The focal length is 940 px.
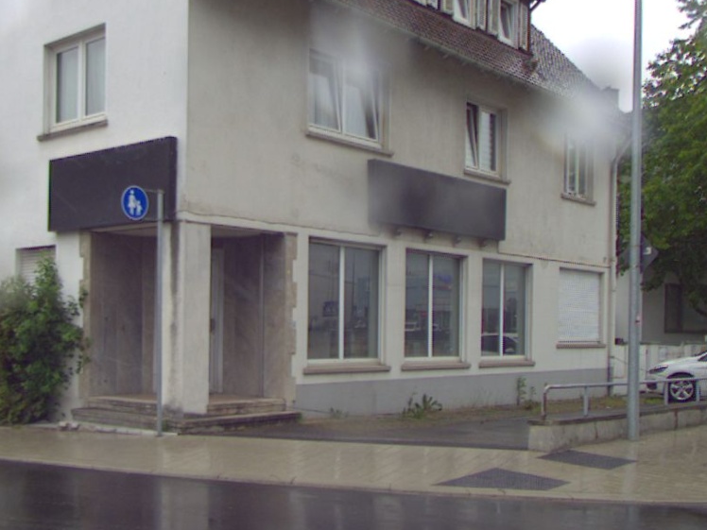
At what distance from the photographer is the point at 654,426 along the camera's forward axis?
1435 centimetres

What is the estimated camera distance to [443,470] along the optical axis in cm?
1038

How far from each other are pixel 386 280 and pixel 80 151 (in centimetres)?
564

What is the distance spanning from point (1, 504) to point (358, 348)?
7.20m

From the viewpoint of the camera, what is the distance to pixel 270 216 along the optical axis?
14.0 meters

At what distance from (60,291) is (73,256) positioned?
23.3 inches

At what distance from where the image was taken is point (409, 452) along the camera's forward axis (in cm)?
1133

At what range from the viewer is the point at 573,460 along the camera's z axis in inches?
453

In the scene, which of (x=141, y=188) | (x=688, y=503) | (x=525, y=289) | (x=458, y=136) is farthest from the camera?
(x=525, y=289)

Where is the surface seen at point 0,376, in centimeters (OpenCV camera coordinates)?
(-546, 165, 1387)

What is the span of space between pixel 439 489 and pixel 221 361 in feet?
20.2

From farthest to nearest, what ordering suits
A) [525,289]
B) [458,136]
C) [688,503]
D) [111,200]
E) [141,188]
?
[525,289] → [458,136] → [111,200] → [141,188] → [688,503]

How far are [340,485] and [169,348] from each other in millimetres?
4358

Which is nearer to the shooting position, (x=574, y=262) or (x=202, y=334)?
(x=202, y=334)

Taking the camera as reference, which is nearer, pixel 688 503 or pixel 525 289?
pixel 688 503

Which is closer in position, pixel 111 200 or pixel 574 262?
pixel 111 200

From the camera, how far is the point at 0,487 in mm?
13673

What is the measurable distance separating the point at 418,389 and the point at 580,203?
7672 millimetres

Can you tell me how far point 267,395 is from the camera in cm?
1427

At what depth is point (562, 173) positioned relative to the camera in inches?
863

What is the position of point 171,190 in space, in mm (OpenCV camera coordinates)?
(-2479, -985, 12642)

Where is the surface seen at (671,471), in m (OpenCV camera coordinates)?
(3.47, 2.24, 11.03)

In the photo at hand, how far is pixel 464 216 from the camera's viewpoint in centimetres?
1821
